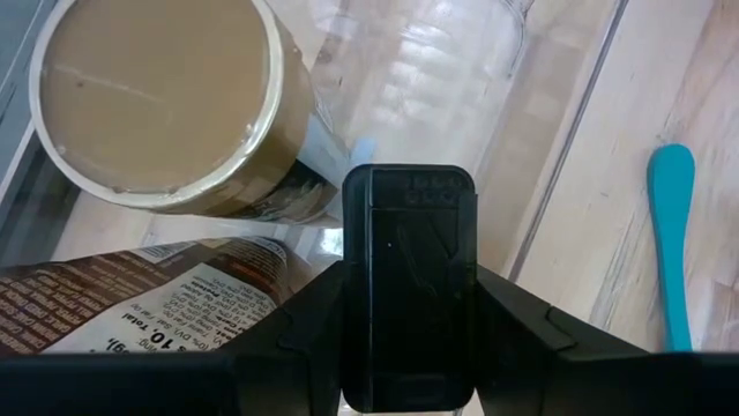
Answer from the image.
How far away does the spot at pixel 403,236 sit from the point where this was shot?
8.5 cm
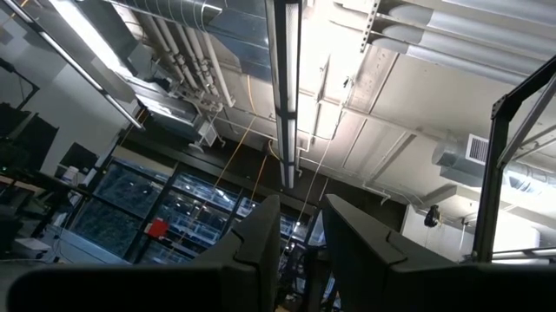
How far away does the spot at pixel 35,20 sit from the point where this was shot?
258.9 cm
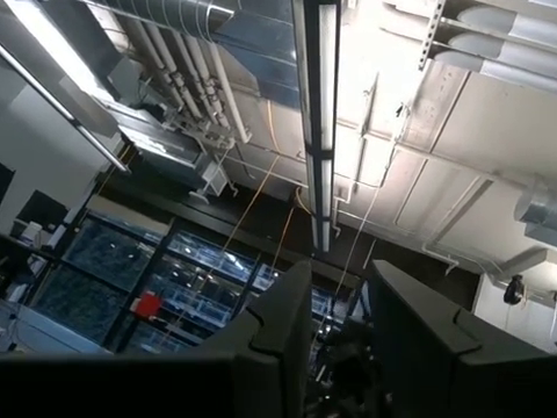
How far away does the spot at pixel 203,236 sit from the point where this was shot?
425.9 cm
